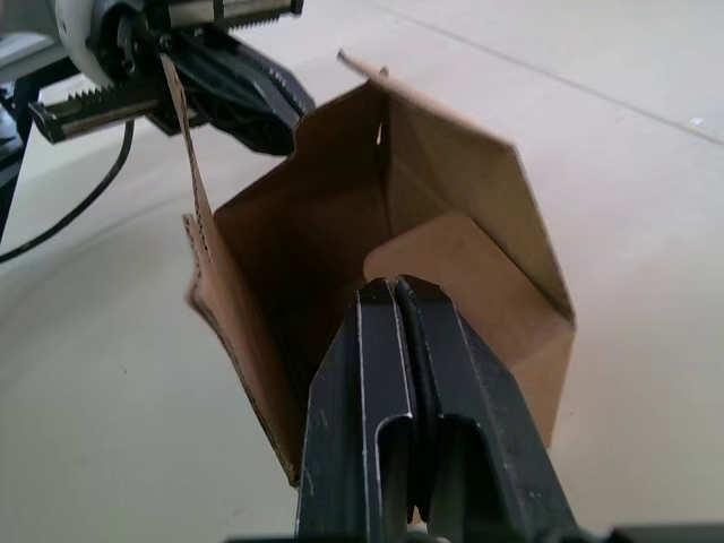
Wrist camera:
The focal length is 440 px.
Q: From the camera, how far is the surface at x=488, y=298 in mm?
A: Around 102 mm.
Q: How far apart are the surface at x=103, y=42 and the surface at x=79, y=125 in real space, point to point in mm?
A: Around 38 mm.
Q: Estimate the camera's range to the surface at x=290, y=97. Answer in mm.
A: Around 144 mm.
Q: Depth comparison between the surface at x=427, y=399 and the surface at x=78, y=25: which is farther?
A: The surface at x=78, y=25.
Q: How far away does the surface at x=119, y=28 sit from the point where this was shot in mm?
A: Around 163 mm.
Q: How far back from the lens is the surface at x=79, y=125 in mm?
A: Around 155 mm.
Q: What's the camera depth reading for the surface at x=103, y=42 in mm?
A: Around 167 mm.
